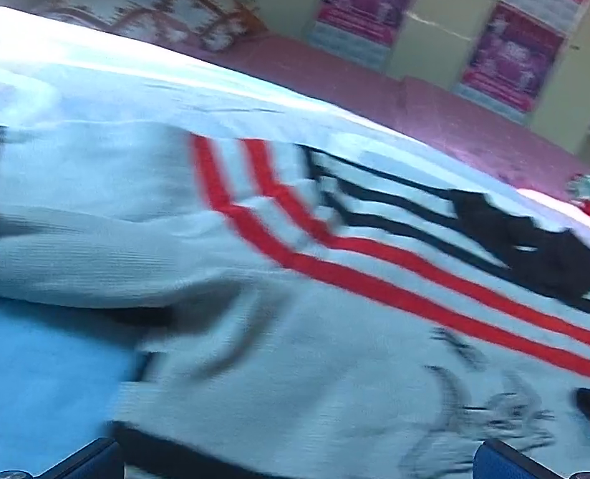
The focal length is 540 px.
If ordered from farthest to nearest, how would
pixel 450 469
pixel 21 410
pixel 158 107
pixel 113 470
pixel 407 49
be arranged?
pixel 407 49 > pixel 158 107 > pixel 450 469 > pixel 21 410 > pixel 113 470

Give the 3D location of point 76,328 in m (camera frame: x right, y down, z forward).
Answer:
(-0.089, 0.034, 0.207)

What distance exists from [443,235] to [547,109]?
2.566 metres

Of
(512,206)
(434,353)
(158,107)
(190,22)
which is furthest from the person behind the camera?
(190,22)

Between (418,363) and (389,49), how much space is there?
2545 millimetres

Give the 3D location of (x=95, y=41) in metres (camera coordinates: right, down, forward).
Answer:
(-0.205, -0.212, 0.513)

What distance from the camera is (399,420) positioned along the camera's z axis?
21.5cm

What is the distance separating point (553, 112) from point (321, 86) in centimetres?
152.3

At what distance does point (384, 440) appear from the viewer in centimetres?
20.4

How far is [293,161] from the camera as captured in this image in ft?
1.255

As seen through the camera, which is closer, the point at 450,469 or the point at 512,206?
the point at 450,469

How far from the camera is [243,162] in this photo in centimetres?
36.3

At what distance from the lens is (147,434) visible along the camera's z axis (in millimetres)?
170

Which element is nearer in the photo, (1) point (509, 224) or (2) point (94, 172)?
(2) point (94, 172)

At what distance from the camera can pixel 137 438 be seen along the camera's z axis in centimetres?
16.8

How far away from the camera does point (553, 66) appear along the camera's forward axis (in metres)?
2.416

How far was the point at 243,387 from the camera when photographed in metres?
0.201

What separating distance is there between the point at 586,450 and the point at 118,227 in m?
0.260

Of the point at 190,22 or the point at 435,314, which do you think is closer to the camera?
the point at 435,314

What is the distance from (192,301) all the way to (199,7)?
1.669 meters

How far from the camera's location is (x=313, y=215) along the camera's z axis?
328 millimetres

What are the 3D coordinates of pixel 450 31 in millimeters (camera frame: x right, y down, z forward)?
(745, -1042, 2444)

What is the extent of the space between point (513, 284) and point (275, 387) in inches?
8.68
